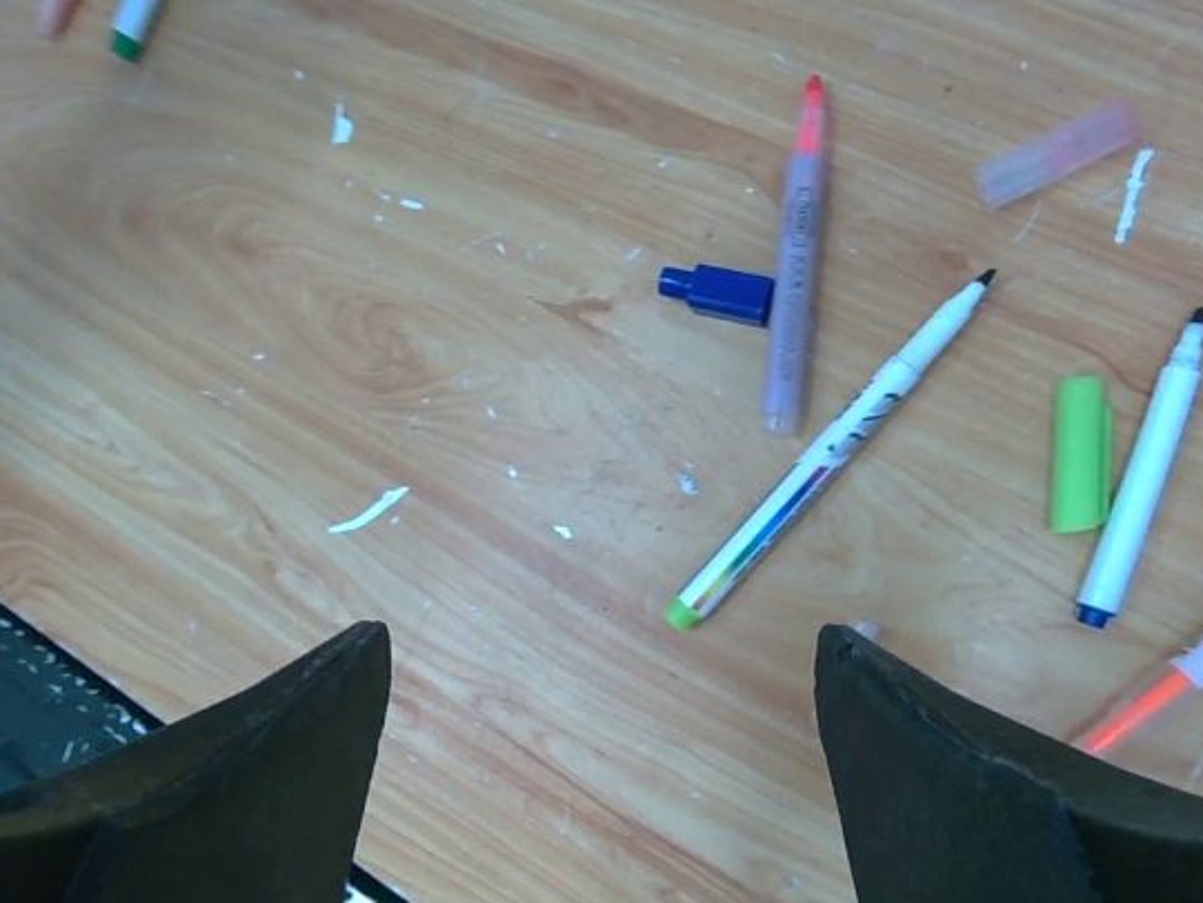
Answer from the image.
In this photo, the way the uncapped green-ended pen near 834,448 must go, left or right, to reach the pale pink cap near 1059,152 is right.
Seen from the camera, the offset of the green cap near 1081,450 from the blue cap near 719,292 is 9.2 centimeters right, 4.8 centimeters down and 2.6 centimeters back.
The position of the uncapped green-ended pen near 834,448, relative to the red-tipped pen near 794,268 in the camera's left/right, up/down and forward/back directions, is 1.1 centimeters right, 5.2 centimeters down and 0.3 centimeters back.
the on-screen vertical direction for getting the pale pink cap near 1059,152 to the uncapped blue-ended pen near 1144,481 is down
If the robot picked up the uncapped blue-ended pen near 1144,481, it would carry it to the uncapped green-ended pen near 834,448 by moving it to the left in the frame.
